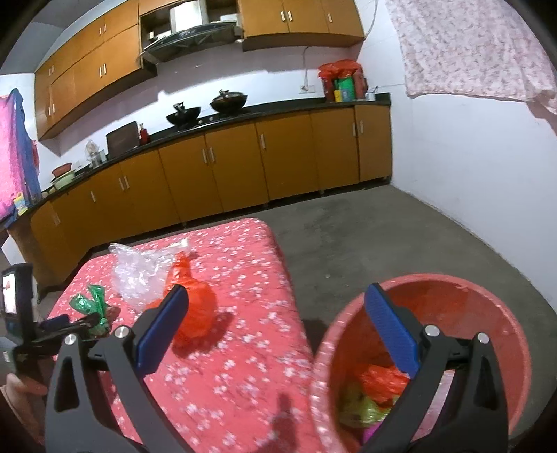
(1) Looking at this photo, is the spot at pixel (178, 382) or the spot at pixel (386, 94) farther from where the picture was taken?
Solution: The spot at pixel (386, 94)
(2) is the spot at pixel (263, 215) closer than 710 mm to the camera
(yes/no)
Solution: No
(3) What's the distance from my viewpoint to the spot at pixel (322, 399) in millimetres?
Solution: 130 mm
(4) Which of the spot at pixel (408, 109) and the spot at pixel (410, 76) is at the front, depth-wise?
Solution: The spot at pixel (410, 76)
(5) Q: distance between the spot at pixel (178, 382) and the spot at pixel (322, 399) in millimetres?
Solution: 144 mm
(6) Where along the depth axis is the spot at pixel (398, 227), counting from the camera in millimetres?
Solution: 1185 mm
